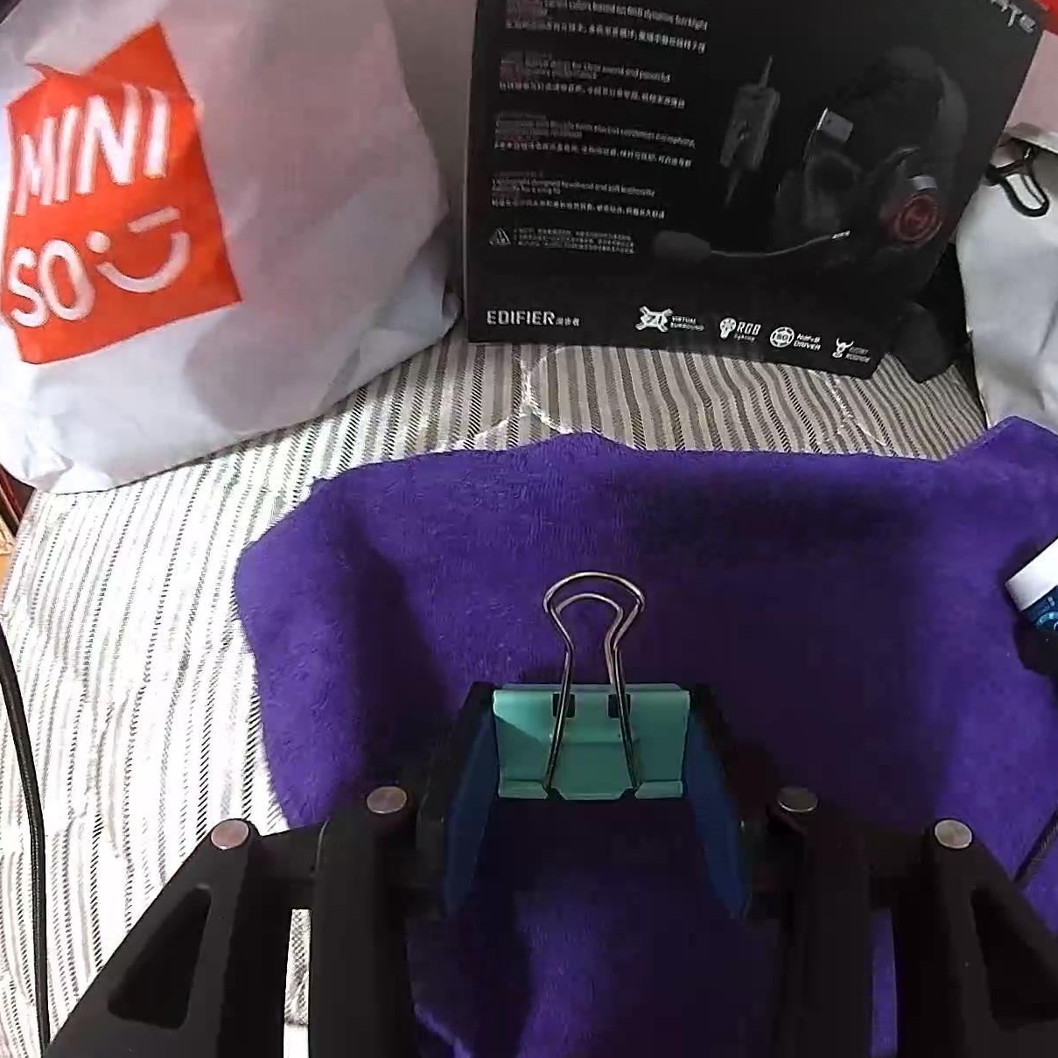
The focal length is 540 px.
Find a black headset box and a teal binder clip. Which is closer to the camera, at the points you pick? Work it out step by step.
Black headset box: at (717, 151), depth ≈ 14.8 cm
Teal binder clip: at (614, 740), depth ≈ 10.8 cm
Comparison: 10.8 < 14.8
Closer to the camera: teal binder clip
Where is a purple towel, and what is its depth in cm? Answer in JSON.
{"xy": [838, 602], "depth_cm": 16.8}
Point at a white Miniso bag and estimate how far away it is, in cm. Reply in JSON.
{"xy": [196, 297], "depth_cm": 10.0}
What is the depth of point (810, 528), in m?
0.17
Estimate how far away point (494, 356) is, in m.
0.22
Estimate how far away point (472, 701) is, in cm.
10.4
